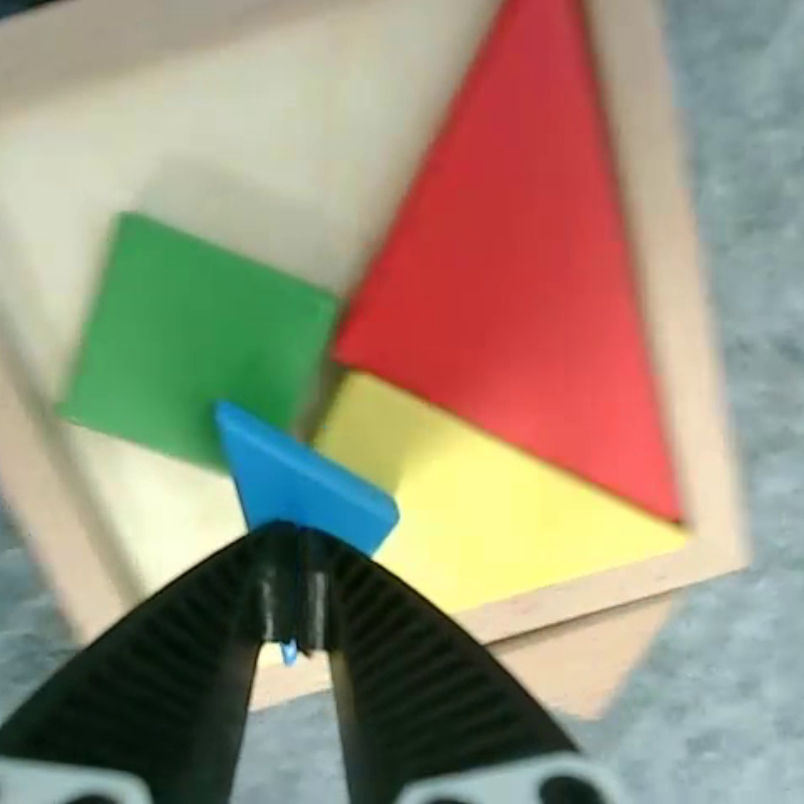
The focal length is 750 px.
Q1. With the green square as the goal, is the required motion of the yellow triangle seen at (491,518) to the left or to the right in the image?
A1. Left.

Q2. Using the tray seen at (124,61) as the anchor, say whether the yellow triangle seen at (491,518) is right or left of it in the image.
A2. Right.

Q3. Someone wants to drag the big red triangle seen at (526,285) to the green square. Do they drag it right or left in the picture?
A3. Left.

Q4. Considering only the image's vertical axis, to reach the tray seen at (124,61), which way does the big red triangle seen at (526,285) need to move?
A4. Up.

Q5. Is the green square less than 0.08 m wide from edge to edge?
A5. Yes.

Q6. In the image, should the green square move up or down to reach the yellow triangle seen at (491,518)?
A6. Down.

